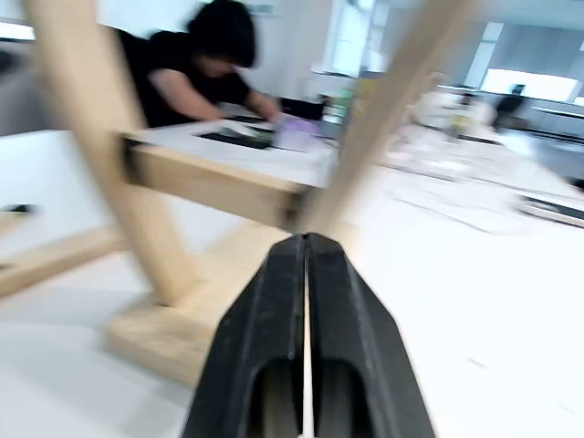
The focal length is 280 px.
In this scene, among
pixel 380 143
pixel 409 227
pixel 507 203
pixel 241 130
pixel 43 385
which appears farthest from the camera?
pixel 241 130

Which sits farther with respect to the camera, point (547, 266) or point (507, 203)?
point (507, 203)

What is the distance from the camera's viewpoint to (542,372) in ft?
0.71

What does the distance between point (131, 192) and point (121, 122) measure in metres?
0.04

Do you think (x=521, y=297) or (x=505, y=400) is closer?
(x=505, y=400)

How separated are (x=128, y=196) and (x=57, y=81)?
0.06m

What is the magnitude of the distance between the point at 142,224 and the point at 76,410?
11.5 cm

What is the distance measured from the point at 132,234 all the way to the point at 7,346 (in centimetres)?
13.1

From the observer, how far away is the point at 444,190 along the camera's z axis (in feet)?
1.95

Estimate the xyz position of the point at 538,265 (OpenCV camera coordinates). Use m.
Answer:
(0.312, 0.042, 0.354)

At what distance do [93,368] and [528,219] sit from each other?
25.00 inches

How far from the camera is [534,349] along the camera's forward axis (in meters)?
0.23

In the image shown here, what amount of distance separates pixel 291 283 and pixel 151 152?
0.12 metres

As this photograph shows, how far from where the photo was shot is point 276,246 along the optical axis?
8.4cm

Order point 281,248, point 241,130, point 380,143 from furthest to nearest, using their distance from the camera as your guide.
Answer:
point 241,130 → point 380,143 → point 281,248

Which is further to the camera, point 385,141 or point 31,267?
point 31,267

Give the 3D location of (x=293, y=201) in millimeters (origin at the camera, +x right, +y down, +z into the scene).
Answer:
(-1, -15, 130)

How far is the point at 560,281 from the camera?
0.33 m

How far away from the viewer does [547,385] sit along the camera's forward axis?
20.5 cm

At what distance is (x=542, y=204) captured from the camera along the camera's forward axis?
536mm

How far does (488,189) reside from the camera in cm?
62.8

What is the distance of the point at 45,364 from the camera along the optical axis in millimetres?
183

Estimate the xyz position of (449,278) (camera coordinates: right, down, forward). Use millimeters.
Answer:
(174, 52, 313)
